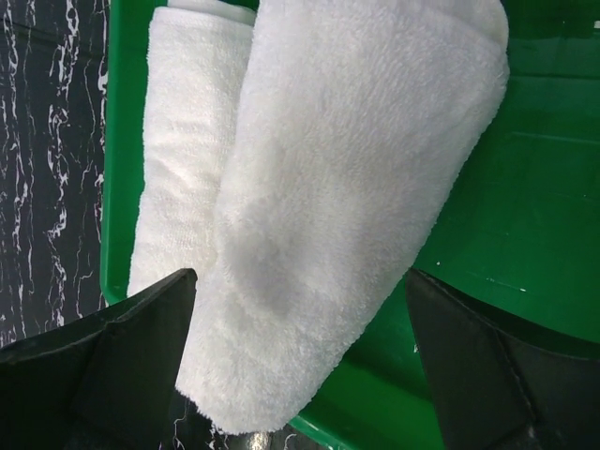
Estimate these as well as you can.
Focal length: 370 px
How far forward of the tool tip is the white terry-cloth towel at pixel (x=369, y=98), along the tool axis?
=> roughly 34 millimeters
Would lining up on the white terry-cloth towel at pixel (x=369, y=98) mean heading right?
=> yes
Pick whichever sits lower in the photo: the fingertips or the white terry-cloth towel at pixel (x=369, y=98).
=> the fingertips
